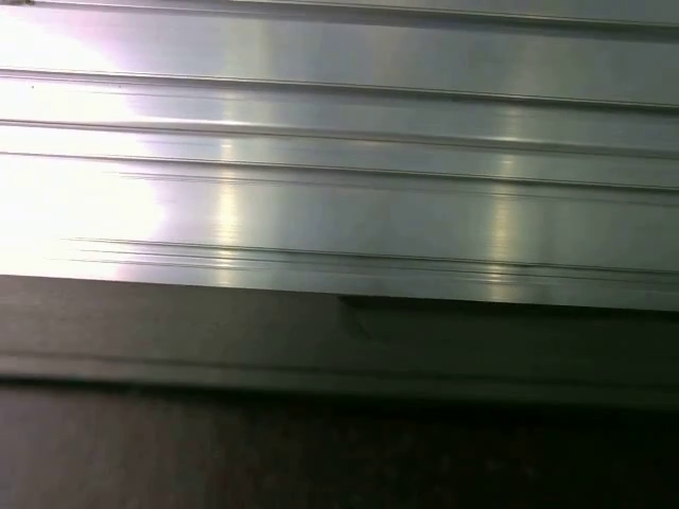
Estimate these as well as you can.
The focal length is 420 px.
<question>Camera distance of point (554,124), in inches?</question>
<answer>7.9</answer>
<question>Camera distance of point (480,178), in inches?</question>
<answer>8.1</answer>
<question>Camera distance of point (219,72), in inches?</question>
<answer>7.9</answer>
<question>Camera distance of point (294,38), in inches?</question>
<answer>7.9</answer>
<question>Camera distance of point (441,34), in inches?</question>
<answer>7.9</answer>
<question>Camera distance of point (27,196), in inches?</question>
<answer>8.5</answer>
